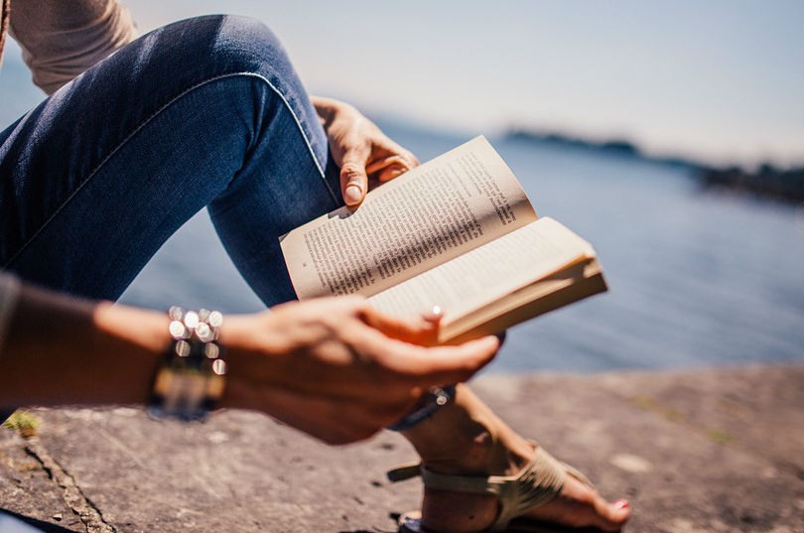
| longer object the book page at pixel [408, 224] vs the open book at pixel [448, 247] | the open book |
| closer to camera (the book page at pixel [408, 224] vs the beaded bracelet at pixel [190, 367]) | the beaded bracelet |
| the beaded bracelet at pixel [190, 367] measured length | 5.9 cm |
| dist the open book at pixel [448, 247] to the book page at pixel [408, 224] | 3.5 cm |
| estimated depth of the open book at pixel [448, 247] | 58.7 cm |
